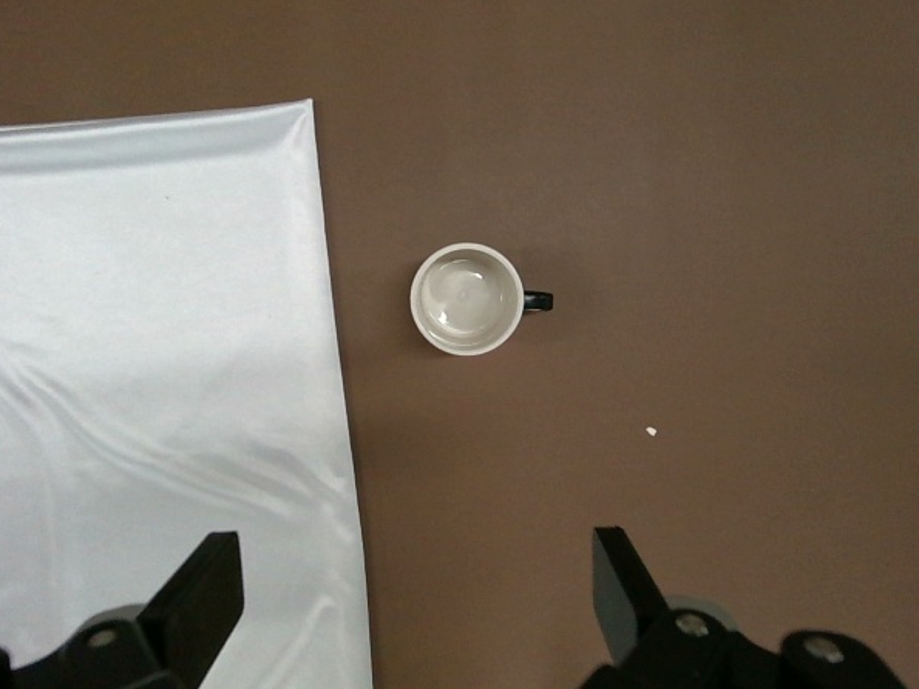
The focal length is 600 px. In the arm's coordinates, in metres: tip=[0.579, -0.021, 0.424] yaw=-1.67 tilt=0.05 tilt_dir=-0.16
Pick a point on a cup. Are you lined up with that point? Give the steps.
Cup: pixel (470, 302)
Going straight down, the gripper lands at: (441, 353)
Error right in the picture ≈ 0.029 m
Error up in the picture ≈ 0.050 m
Picture right, in the arm's axes = (cos(yaw), sin(yaw)) = (cos(-1.67), sin(-1.67)) = (-0.099, -0.995)
Picture up, in the arm's axes = (-sin(yaw), cos(yaw)) = (0.995, -0.099)
Move = error right * picture right + error up * picture up = 0.029 * (-0.099, -0.995) + 0.050 * (0.995, -0.099) = (0.047, -0.034) m
New position = tip + move = (0.579, -0.021) + (0.047, -0.034) = (0.626, -0.055) m
Length of the move = sqrt(0.047^2 + (-0.034)^2) = 0.058 m
Lined up (within 0.02 m)? 0.058 >= 0.02, so no
